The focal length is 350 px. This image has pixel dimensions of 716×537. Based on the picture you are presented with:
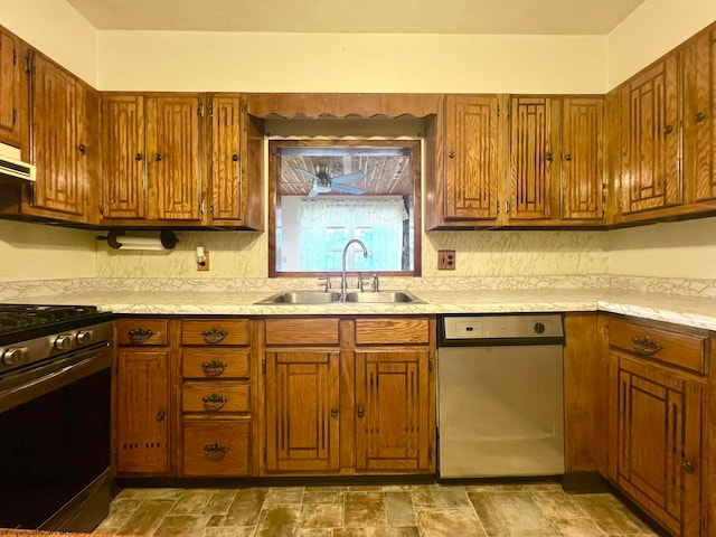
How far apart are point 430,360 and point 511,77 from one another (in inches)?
71.3

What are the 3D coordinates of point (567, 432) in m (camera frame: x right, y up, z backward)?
(1.01, -0.79, -1.68)

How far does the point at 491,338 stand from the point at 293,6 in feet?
6.75

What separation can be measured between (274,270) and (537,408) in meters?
1.67

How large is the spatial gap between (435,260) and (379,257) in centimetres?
37

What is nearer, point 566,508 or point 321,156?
point 566,508

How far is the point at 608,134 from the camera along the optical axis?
6.45ft

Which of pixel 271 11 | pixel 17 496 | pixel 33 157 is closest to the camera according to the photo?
pixel 17 496

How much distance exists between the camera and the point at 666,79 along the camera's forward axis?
1.60 m

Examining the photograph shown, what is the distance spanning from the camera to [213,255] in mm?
2252

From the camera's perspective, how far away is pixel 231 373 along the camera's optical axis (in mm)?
1661

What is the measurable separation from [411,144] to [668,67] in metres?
1.27

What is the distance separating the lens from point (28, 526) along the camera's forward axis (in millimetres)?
1131

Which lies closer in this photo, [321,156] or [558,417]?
[558,417]

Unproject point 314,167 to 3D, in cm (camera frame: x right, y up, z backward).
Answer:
(-31, 72, -249)

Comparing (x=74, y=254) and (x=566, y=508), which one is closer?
(x=566, y=508)

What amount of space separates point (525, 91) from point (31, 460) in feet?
9.56

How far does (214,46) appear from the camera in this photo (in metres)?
2.13

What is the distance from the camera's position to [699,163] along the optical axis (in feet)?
4.81

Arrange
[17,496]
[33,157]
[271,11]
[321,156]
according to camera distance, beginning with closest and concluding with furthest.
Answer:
[17,496]
[33,157]
[271,11]
[321,156]

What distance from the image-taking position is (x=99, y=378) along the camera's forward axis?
4.86ft

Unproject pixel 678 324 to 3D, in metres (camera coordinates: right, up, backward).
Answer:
(1.19, -0.21, -1.29)

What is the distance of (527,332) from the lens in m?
1.66
